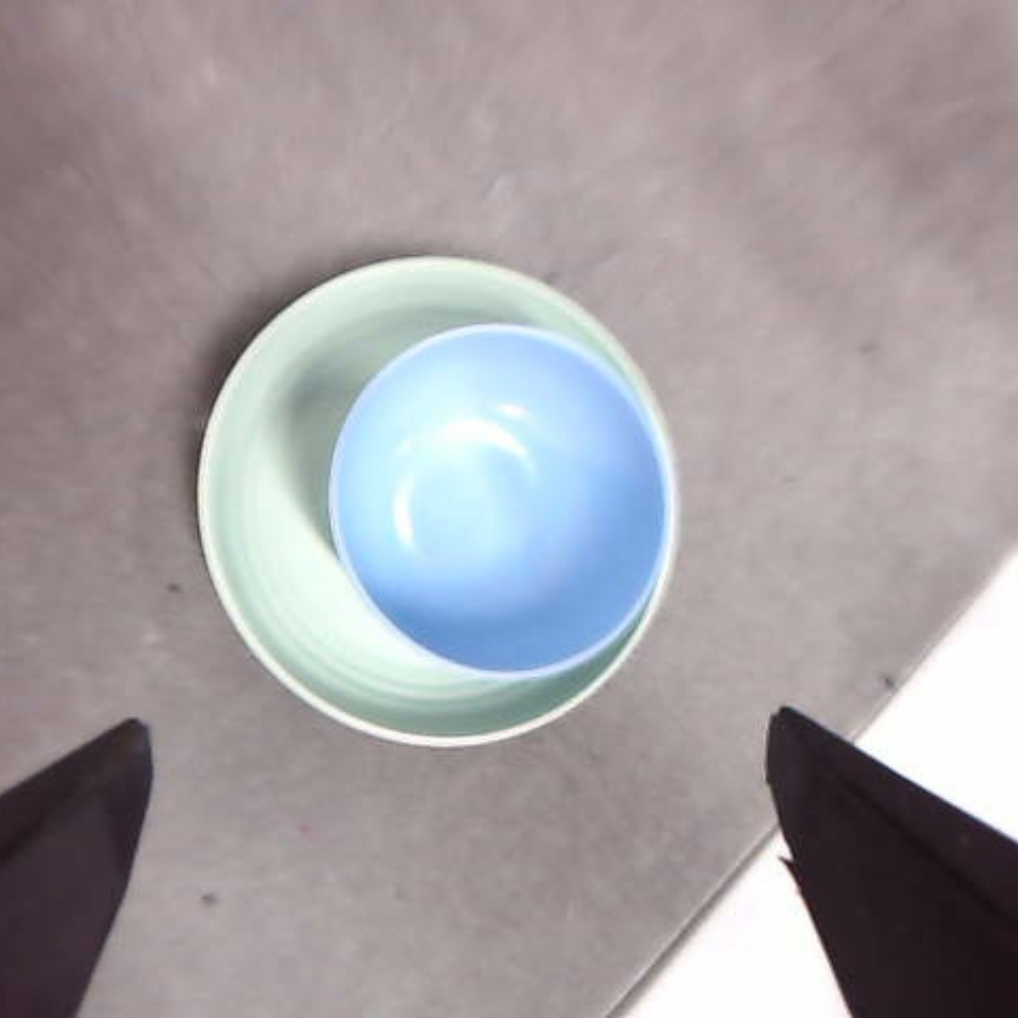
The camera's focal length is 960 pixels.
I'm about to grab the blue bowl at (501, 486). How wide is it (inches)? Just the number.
5.3
